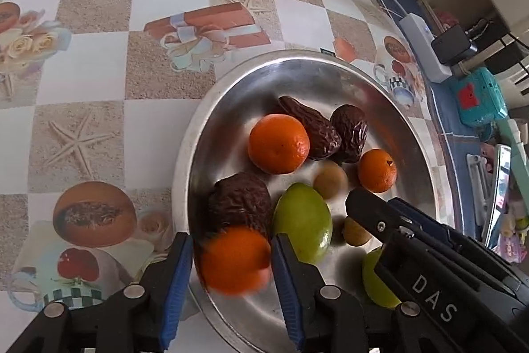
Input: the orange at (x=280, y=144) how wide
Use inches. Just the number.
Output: 1.6
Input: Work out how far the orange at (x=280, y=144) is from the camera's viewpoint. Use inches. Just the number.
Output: 6.6
